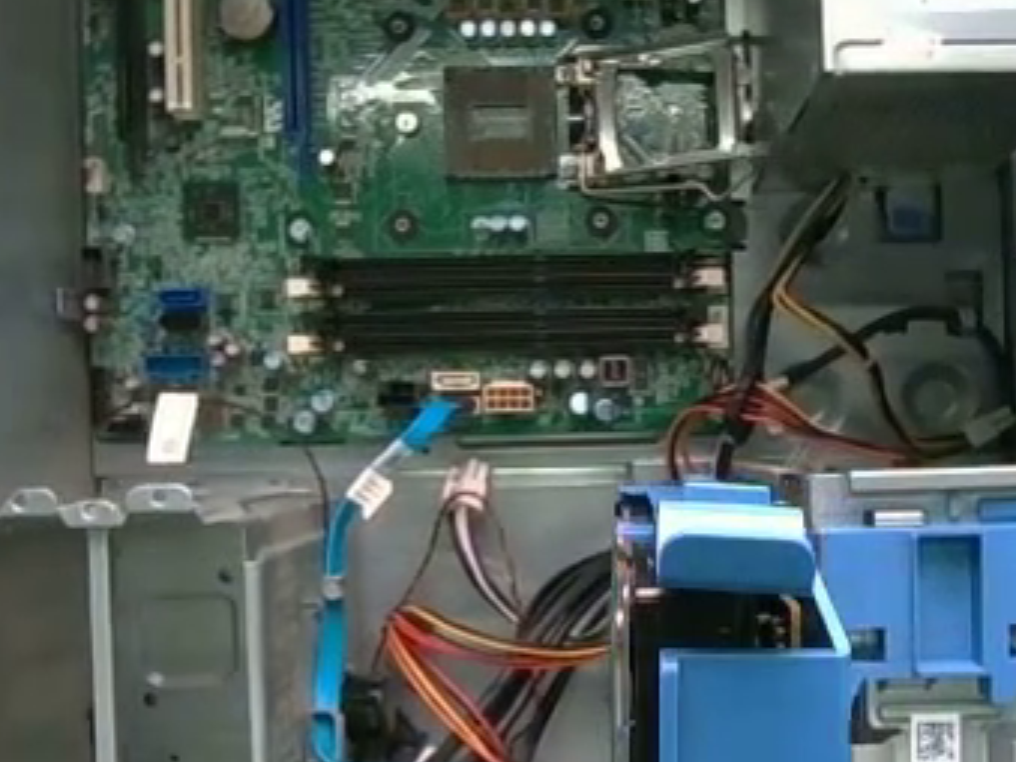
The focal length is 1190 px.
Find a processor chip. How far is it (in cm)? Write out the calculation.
Location: (499, 109)
Edges: (500, 67), (500, 178)
Size in the image = 178 - 67 = 111 px
Real size ~ 4.2 cm
Distance from the camera = focal length * real size / size in the image = 1190 * 4.2 / 111 = 45.0 cm
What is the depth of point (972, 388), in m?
0.462
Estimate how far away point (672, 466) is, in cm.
43.9
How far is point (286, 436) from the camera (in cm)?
44.8
